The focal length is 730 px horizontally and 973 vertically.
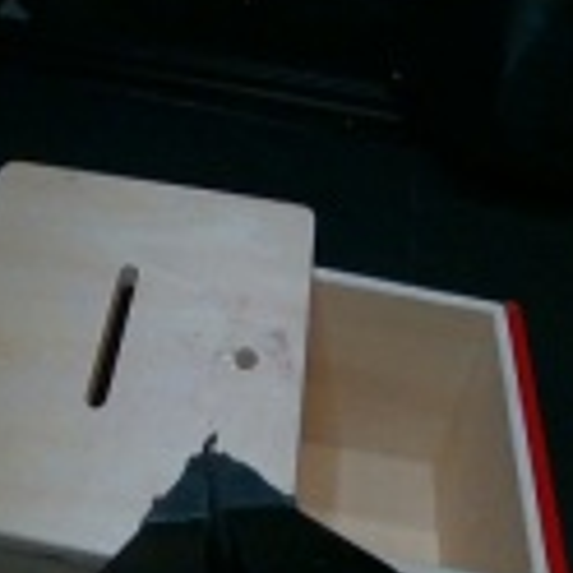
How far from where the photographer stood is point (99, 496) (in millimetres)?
240

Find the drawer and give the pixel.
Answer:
[302,408]

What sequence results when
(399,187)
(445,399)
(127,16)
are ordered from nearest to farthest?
(445,399) → (399,187) → (127,16)

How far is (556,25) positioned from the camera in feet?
1.569

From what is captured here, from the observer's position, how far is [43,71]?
0.583m

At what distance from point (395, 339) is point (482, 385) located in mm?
41

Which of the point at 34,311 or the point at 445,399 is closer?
the point at 34,311

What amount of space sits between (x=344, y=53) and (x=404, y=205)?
15.0 cm

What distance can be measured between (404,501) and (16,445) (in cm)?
20.5

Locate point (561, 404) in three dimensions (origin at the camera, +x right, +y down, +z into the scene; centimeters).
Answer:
(15.7, 5.2, 43.4)

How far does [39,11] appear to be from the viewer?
0.632 meters

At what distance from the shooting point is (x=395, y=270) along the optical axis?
1.593 feet

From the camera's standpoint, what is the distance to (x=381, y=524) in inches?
14.37

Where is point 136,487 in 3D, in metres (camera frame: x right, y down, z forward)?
(-0.052, 0.052, 0.244)

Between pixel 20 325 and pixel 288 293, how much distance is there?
109 millimetres

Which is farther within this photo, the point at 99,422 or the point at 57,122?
the point at 57,122

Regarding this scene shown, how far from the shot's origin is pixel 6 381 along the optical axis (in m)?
0.263

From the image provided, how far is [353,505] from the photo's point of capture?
0.369 meters
